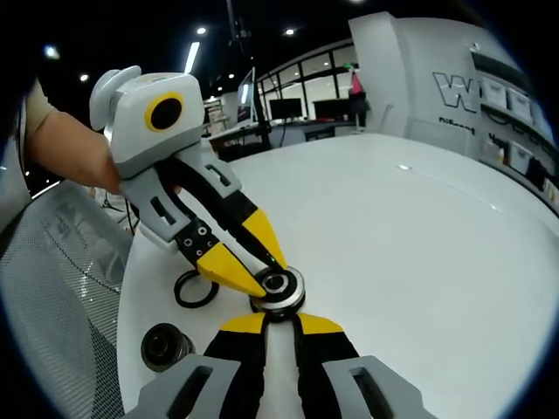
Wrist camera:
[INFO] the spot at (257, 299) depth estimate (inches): 4.8
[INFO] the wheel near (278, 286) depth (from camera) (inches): 4.9
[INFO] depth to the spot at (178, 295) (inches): 5.7
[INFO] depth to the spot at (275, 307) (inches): 4.5
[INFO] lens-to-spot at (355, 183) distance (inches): 12.1
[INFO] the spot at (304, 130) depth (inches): 73.7
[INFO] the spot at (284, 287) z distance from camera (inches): 4.9
